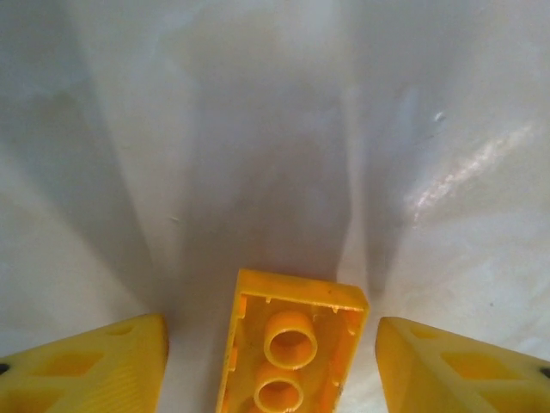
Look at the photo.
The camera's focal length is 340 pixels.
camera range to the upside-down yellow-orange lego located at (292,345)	3.5 in.
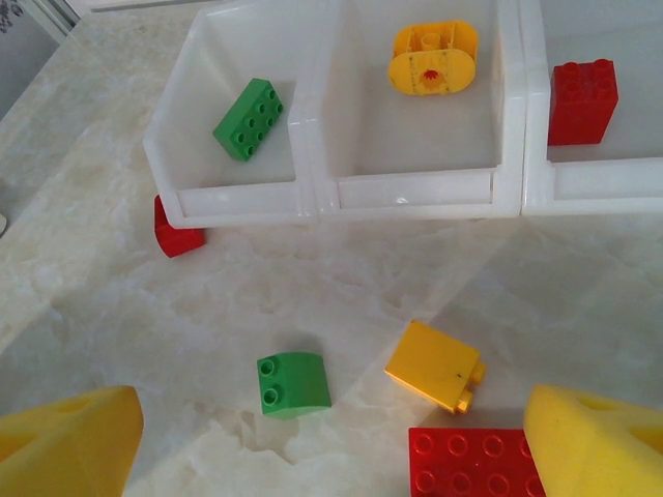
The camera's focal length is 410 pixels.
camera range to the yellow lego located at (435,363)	8.0 in.
